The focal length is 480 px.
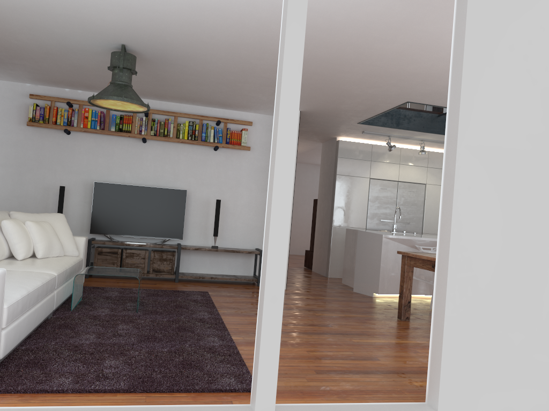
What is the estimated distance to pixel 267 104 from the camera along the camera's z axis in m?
6.45

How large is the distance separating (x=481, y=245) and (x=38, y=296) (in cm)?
292

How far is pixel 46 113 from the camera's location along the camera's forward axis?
6.25m

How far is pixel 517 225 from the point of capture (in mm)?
2284

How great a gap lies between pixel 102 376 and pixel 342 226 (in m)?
6.15

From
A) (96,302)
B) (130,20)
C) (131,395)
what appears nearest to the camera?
(131,395)

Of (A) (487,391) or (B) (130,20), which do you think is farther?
(B) (130,20)

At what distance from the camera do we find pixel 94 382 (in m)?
2.58

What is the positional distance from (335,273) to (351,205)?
124 centimetres

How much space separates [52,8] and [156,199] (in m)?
3.16

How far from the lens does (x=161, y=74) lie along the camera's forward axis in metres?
5.40

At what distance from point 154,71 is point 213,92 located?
92 centimetres

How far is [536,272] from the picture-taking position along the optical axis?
7.58 feet

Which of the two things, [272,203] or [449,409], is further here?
[449,409]

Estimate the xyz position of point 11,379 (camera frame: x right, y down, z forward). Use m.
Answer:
(-1.40, 0.93, 2.54)

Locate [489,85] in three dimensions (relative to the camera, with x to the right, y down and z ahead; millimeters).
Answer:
(1020, -570, 2252)

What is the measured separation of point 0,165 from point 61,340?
155 inches

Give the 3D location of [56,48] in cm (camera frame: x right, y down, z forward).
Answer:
(-218, -158, 476)

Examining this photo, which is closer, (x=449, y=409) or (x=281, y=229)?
(x=281, y=229)

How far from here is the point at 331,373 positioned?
314 centimetres

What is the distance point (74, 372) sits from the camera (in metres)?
2.72

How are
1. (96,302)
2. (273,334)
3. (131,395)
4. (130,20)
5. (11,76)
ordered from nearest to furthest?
(273,334) → (131,395) → (130,20) → (96,302) → (11,76)

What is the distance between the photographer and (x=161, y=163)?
6758 mm
